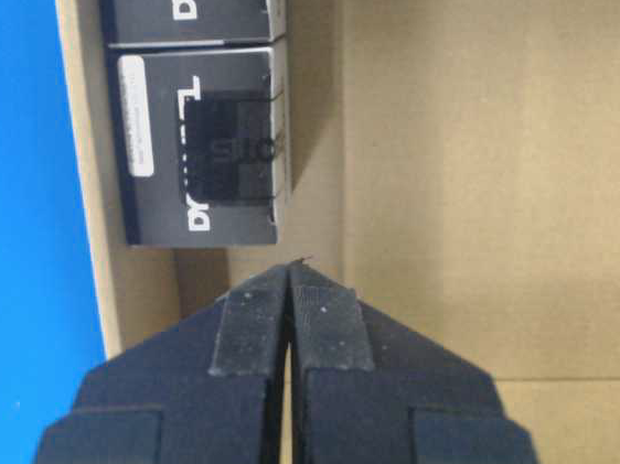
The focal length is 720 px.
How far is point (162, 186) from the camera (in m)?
0.218
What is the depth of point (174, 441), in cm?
7.9
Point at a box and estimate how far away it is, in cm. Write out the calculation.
Position in the image: (202, 131)
Endpoints: (197, 49), (213, 246)
Size in pixels = √((213 − 197)² + (246 − 49)²) = 198 px
Physical size ≈ 5.9 cm
Distance from the camera = focal length × physical size / size in pixels = 720 × 5.9 / 198 = 21.5 cm
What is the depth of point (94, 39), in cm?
20.0
